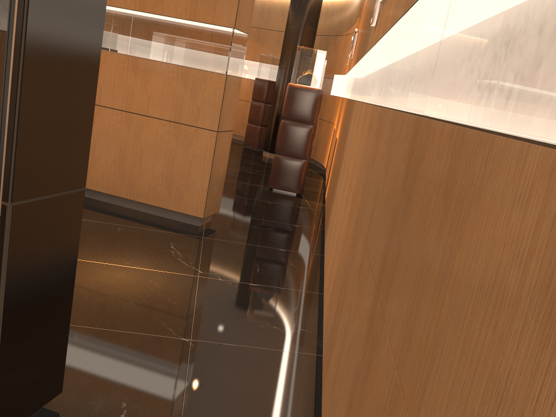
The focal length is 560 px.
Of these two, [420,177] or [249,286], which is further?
[249,286]

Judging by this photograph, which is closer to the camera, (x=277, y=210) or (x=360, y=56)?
(x=360, y=56)

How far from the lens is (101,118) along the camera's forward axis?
5395 mm

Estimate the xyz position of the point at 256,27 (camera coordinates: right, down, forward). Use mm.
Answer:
(-500, -4148, 12764)

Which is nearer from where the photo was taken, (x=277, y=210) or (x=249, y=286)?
(x=249, y=286)

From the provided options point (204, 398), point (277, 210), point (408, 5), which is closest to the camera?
point (408, 5)

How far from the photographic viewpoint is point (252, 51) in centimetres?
1288

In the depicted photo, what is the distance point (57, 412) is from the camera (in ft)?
7.50

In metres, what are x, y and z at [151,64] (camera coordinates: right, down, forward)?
(-1.17, -1.33, 5.17)

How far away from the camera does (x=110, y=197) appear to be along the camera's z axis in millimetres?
5572

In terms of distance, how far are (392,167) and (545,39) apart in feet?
3.60

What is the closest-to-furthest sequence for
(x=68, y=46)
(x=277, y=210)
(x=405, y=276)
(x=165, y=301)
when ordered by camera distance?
(x=405, y=276) < (x=68, y=46) < (x=165, y=301) < (x=277, y=210)

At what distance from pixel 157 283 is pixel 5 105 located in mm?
2275

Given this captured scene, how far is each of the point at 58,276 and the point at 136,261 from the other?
203 cm

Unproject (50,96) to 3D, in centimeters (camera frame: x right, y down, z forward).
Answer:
(-74, -36, 183)

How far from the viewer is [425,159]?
1298 mm

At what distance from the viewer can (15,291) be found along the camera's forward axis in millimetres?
1893

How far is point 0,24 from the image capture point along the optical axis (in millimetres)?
1582

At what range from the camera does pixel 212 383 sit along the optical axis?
2.71 m

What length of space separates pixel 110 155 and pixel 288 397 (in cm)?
350

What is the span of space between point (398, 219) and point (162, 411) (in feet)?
4.95

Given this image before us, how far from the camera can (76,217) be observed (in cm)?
213

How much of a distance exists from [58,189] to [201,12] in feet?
11.2
